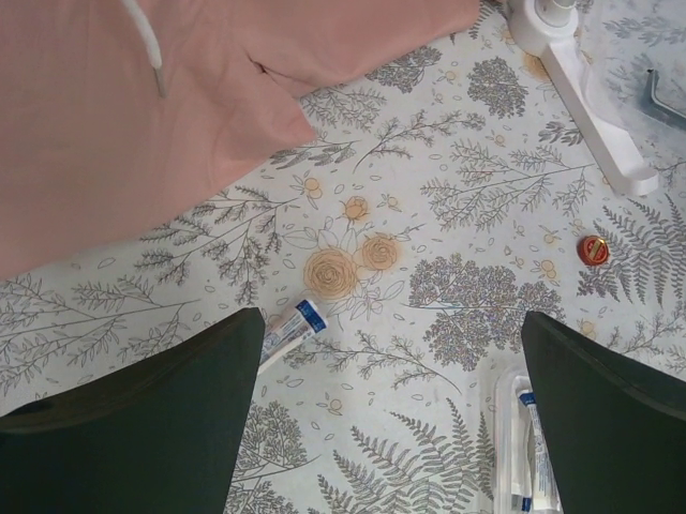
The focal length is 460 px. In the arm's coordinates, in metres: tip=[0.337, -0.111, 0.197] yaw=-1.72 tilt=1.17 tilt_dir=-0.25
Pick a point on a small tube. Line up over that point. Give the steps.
Small tube: pixel (302, 326)
Spot straight below the gripper: (335, 362)
Gap right in the picture ≈ -0.024 m
Gap up in the picture ≈ 0.024 m
Picture right, in the arm's axes = (cos(yaw), sin(yaw)) = (cos(-1.72), sin(-1.72)) = (-0.149, -0.989)
Picture up, in the arm's axes = (-sin(yaw), cos(yaw)) = (0.989, -0.149)
Move = gap right × picture right + gap up × picture up = -0.024 × (-0.149, -0.989) + 0.024 × (0.989, -0.149) = (0.027, 0.020) m
Target = tip + move = (0.337, -0.111) + (0.027, 0.020) = (0.364, -0.091) m
Length of the move = √(0.027² + 0.020²) = 0.034 m
Lined up before the move (within 0.02 m)? 0.034 ≥ 0.02, so no
